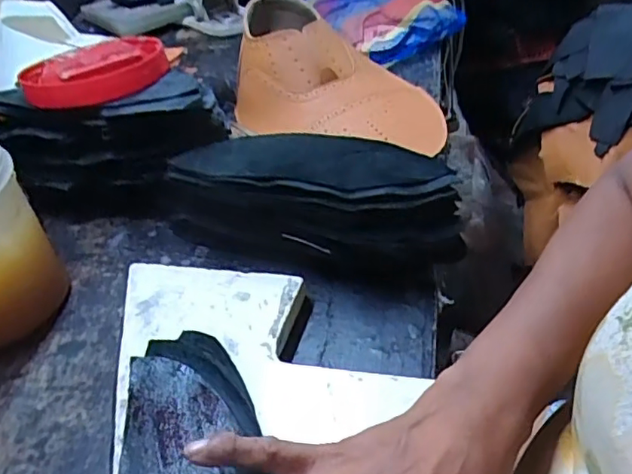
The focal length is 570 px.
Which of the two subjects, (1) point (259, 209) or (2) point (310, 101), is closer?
(1) point (259, 209)

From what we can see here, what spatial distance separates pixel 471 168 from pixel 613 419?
110.7cm

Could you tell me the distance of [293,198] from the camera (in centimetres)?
42.2

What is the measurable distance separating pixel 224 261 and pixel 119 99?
0.16 meters

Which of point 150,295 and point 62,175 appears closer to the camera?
point 150,295

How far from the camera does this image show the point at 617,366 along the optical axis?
194 millimetres

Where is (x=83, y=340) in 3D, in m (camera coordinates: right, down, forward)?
(-0.172, 0.079, 0.447)

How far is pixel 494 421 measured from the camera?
257mm

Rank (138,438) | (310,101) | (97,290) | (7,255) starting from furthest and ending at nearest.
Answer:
(310,101) → (97,290) → (7,255) → (138,438)

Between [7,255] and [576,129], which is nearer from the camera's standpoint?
[7,255]

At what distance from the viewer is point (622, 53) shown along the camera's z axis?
3.002 feet

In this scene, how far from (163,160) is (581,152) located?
2.380 feet

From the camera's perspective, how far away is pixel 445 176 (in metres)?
0.42

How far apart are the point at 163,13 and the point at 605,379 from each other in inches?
34.43

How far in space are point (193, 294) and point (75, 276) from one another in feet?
0.45

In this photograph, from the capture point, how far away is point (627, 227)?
32.1 centimetres

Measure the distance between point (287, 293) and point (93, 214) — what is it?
23.9 cm

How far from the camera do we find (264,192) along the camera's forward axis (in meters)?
0.43

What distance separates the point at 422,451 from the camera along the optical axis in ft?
0.83

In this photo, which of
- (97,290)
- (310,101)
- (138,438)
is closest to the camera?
(138,438)

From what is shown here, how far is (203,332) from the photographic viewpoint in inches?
15.59

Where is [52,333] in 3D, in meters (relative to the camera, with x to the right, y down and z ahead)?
(-0.198, 0.075, 0.458)

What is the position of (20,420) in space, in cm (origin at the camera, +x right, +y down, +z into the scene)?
(-19.3, 12.3, 39.8)
